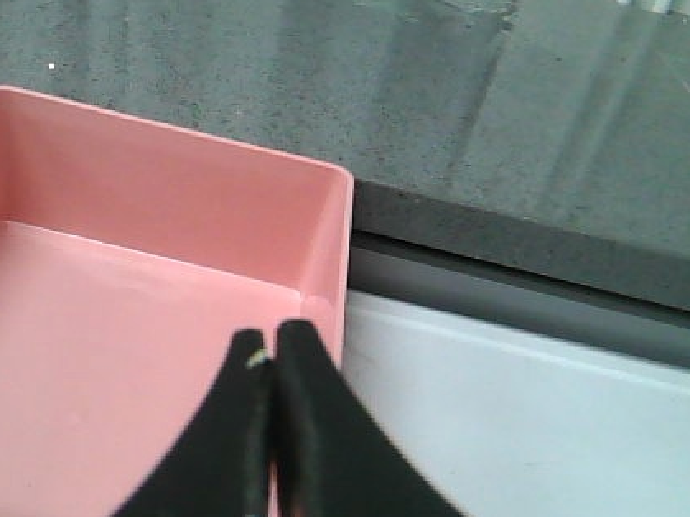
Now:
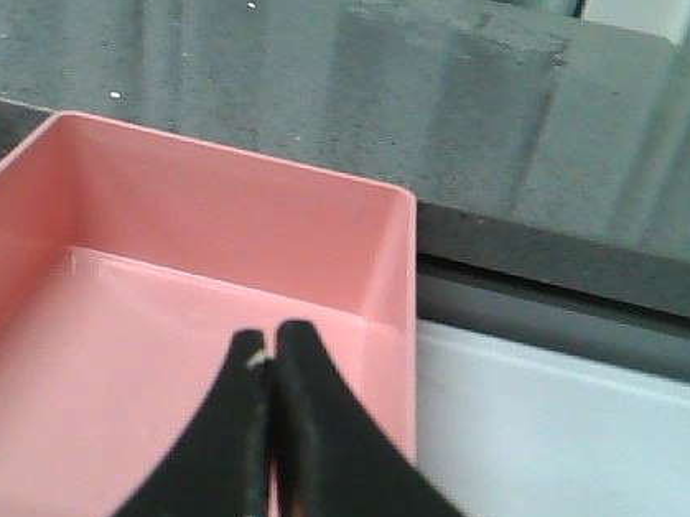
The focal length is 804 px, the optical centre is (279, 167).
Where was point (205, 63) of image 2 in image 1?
[147, 28]
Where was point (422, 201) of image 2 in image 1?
[360, 180]
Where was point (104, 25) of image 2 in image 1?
out of view
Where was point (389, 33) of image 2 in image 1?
out of view
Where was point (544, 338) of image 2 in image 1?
[476, 309]
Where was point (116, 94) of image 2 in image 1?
[52, 65]
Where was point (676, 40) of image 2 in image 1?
[623, 0]
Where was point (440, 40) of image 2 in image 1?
[389, 1]
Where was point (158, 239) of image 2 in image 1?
[96, 215]
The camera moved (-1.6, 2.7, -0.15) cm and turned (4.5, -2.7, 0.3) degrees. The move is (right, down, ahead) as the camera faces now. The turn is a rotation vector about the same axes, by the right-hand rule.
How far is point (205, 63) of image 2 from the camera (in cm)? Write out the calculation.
Same point in image 1: (147, 28)
Lens distortion: small
Without the rotation = (147, 28) rotated by (-4.5, 2.7, -0.3) degrees = (186, 94)
Disparity in y = 94 - 63 = 31 px
Pixels from centre = 94 - 167 = -73 px
Depth = (focal length * move down - pixels from centre * move ahead) / disparity = (804 * 2.7 - (-73) * (-0.15)) / 31 = (2170.8 - 10.95) / 31 = 2159.85 / 31 = 69.7 cm
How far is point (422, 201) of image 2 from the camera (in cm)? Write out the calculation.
Same point in image 1: (360, 180)
Lens distortion: small
Without the rotation = (360, 180) rotated by (-4.5, 2.7, -0.3) degrees = (399, 243)
Disparity in y = 243 - 201 = 42 px
Pixels from centre = 243 - 167 = 76 px
Depth = (focal length * move down - pixels from centre * move ahead) / disparity = (804 * 2.7 - 76 * (-0.15)) / 42 = (2170.8 - (-11.4)) / 42 = 2182.2 / 42 = 52.0 cm
